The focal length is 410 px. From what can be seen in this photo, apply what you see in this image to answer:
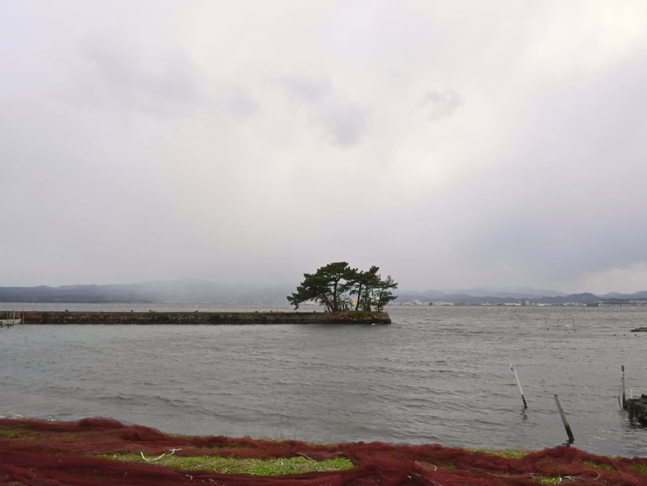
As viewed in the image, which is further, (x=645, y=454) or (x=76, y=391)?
(x=76, y=391)

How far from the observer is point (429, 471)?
734 cm

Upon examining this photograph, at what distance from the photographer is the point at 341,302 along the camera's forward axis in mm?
73921

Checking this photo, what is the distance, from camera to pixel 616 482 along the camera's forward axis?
24.4 feet

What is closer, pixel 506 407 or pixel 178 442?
pixel 178 442

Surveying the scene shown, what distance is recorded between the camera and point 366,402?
56.0ft

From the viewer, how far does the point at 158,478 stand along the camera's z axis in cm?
655

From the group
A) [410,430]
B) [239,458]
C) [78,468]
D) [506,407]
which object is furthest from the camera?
[506,407]

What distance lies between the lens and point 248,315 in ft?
252

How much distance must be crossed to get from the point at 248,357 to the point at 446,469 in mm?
24181

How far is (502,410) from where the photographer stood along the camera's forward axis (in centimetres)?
1608

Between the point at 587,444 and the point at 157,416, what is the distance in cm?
1395

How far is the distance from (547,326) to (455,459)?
69.5 meters

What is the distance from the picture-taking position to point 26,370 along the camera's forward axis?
937 inches

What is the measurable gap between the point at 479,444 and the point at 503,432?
163cm

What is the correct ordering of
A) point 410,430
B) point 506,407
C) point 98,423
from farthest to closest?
point 506,407 → point 410,430 → point 98,423

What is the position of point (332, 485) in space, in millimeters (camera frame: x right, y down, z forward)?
(137, 3735, 6360)

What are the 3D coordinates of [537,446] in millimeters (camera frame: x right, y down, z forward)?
(6168, 5898, 12059)

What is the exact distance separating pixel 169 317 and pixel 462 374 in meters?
59.7

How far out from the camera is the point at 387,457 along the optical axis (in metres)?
8.38

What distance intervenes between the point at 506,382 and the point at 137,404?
17.5m

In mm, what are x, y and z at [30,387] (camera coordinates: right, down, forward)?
(-13732, 6768, 19128)

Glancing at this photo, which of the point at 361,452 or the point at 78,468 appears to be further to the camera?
the point at 361,452
